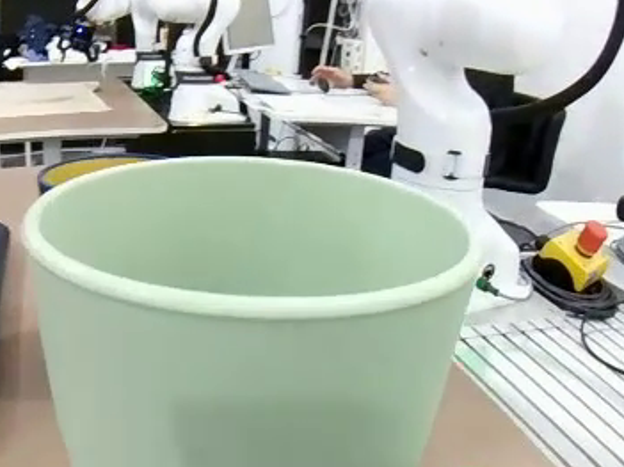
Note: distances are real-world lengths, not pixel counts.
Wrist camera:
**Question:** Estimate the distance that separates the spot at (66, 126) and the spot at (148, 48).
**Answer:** ~0.995 m

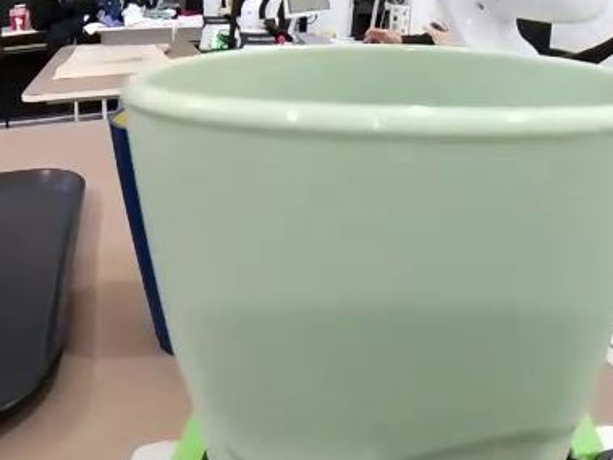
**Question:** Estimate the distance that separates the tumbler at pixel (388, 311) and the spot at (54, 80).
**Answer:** ~1.776 m

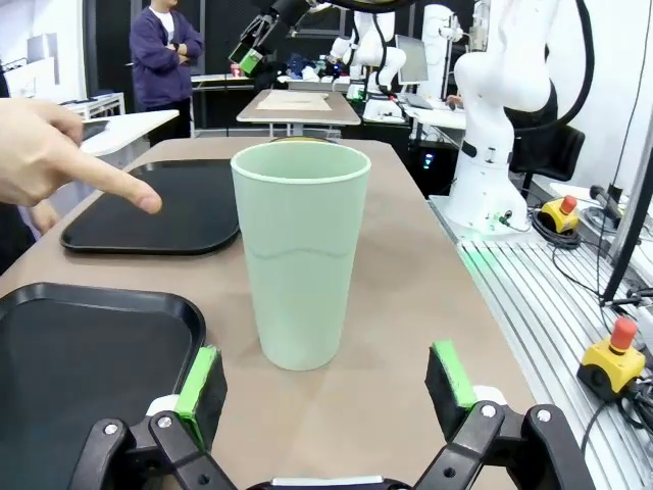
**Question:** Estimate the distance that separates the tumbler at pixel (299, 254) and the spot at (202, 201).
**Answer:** ~0.380 m

